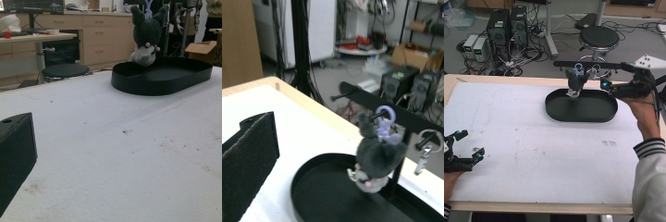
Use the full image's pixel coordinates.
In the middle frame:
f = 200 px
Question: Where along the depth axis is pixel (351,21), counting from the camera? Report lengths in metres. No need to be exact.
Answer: 3.0 m

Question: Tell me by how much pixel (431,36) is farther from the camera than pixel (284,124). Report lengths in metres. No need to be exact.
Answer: 2.2 m

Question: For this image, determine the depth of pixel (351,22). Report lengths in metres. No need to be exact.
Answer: 3.0 m

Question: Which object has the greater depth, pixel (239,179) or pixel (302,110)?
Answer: Pixel (302,110)

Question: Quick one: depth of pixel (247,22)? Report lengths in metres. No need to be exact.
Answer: 1.8 m

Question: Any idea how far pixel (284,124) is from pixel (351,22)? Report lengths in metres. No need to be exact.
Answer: 2.8 m

